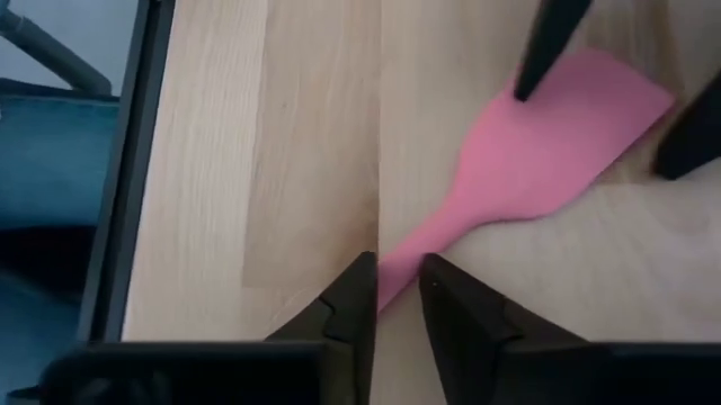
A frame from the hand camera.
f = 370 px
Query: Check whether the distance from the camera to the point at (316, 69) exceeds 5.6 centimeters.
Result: Yes
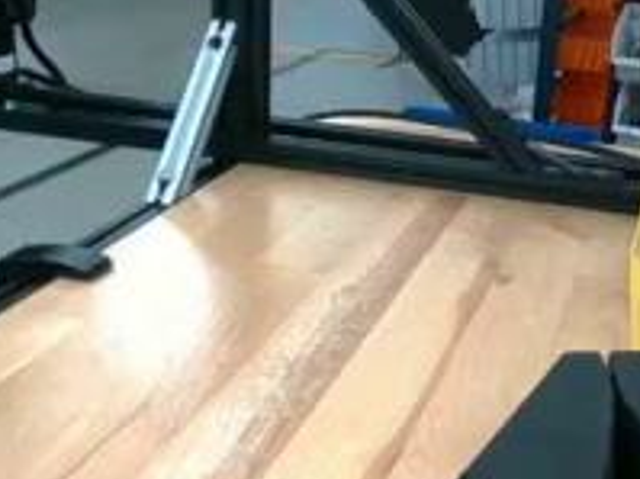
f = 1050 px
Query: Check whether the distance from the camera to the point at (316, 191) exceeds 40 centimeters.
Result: Yes
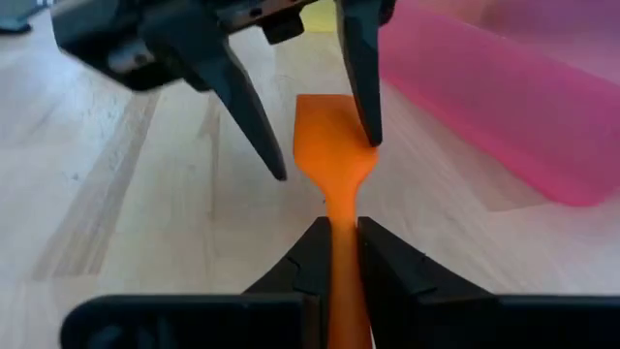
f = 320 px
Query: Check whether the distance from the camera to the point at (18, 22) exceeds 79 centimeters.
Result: No
